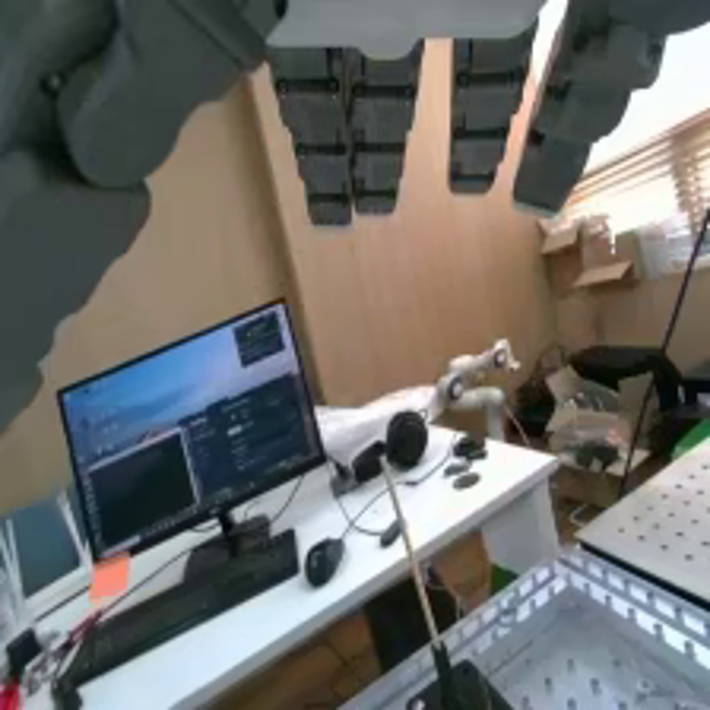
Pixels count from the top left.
Along the camera's viewing axis, the monitor seen at 198,445 is 102 cm out.
The range from the camera to the spot at 419,277 is 298 cm.
The vector from the spot at 207,267 to the monitor seen at 198,445 has a length of 185 cm.
Of the spot at 68,556 and the spot at 388,232, the more remote from the camera is the spot at 388,232.
Comparing the spot at 169,613 and the spot at 302,610, the more distant object is the spot at 169,613.
